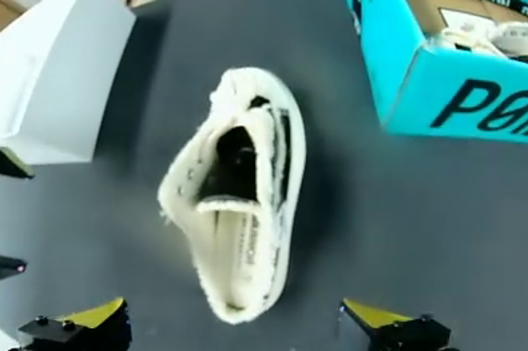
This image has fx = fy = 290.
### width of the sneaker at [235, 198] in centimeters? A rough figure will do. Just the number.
13

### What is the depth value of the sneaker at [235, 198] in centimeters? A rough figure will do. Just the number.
23

